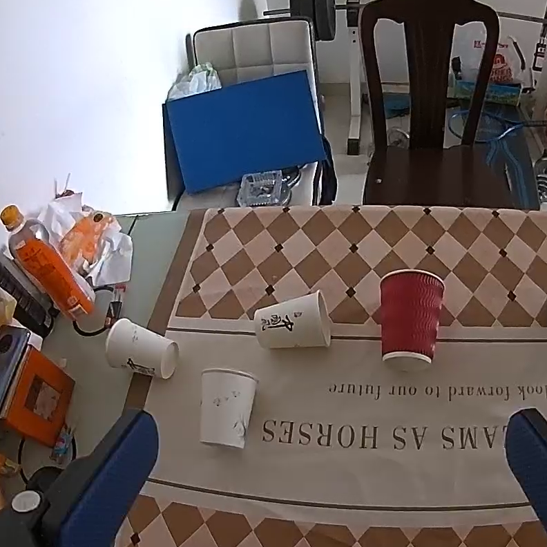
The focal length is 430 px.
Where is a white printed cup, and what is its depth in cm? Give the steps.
Pixel: (292, 319)
Endpoints: (257, 339), (328, 317)
Size in the image = sqrt((328 - 257)^2 + (339 - 317)^2) = 74 px
Real size ≈ 9.7 cm
Distance from the camera = focal length * real size / size in the image = 430 * 9.7 / 74 = 56.4 cm
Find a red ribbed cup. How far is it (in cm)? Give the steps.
Pixel: (411, 319)
Endpoints: (379, 316), (439, 318)
Size in the image = sqrt((439 - 379)^2 + (318 - 316)^2) = 60 px
Real size ≈ 7.5 cm
Distance from the camera = focal length * real size / size in the image = 430 * 7.5 / 60 = 53.8 cm
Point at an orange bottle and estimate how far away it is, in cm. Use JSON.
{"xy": [45, 260], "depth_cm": 51.7}
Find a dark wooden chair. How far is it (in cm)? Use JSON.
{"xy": [430, 95], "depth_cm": 119.4}
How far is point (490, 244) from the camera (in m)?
0.651
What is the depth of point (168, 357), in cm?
54.4
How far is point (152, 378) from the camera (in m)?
0.559
